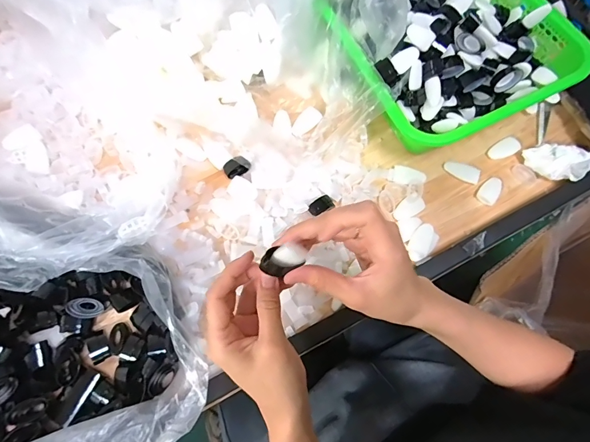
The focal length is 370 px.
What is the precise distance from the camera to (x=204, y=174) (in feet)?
1.598

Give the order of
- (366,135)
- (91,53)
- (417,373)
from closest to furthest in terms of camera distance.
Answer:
1. (91,53)
2. (417,373)
3. (366,135)

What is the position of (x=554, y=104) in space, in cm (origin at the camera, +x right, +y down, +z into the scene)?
(37.4, -16.8, 53.0)

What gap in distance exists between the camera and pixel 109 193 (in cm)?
45.3

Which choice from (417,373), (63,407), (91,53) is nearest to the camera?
(63,407)

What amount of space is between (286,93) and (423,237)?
27.7 cm

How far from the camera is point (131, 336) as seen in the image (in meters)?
0.392

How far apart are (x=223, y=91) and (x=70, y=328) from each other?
1.155 ft

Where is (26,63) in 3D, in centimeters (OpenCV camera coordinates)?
(-37.6, -22.1, 51.6)

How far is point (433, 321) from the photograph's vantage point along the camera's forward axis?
0.316 metres

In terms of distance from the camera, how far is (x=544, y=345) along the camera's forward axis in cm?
35.8

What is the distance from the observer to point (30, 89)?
500 millimetres

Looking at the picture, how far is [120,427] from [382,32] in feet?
1.712

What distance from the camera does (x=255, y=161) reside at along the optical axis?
480 millimetres

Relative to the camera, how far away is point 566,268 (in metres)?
0.640

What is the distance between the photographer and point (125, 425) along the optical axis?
0.341m

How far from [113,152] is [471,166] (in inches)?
18.95

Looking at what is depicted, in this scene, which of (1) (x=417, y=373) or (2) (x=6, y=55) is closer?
(1) (x=417, y=373)

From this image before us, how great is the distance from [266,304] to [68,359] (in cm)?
24.4

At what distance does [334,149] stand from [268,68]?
150 millimetres

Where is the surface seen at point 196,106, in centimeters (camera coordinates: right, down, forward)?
(-13.8, -16.2, 51.9)

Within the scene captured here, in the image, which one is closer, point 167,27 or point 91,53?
point 91,53
